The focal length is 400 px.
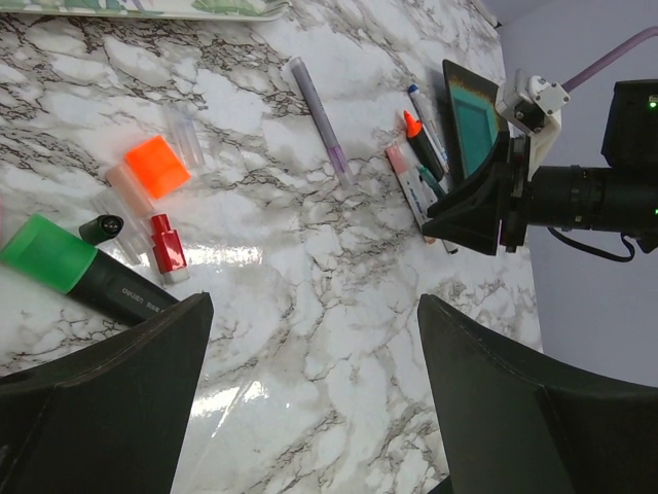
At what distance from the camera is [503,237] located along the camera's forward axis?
390 millimetres

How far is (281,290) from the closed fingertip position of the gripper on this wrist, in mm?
161

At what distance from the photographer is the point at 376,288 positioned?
395 millimetres

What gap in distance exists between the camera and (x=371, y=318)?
383mm

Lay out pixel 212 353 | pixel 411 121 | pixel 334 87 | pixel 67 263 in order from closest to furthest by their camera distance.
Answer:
pixel 67 263 → pixel 212 353 → pixel 334 87 → pixel 411 121

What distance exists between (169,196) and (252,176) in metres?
0.069

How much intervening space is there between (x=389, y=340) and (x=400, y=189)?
0.545 feet

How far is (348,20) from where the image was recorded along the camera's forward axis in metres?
0.418

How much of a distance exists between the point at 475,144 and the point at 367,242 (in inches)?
12.47

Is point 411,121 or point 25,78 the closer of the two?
point 25,78

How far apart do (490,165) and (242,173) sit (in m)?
0.239

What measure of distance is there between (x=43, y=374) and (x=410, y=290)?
389mm

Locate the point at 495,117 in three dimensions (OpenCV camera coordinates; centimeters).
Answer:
(27.0, -22.1, 66.1)

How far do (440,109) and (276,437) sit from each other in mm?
464

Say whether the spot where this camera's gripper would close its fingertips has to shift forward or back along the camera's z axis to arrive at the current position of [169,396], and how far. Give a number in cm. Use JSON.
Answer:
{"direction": "back", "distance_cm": 3.7}

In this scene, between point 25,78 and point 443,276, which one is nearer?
point 25,78

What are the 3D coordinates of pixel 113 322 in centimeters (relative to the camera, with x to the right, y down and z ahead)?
(-11.9, 3.8, 21.8)

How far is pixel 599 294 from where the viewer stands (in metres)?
0.723

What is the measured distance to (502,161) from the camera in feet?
1.235

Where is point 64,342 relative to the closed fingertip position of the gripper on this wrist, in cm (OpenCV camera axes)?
(-12.8, 2.7, 5.1)

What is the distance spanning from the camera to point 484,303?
1.899ft

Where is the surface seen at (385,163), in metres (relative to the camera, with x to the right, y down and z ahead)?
(0.057, -0.096, 0.434)

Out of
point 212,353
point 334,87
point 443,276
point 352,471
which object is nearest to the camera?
point 212,353

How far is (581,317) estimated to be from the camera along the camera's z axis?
2.433 ft

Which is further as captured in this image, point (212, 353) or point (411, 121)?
point (411, 121)

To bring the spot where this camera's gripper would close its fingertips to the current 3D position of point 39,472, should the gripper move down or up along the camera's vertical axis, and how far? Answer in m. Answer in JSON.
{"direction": "down", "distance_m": 0.018}

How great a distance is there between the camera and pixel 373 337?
15.05 inches
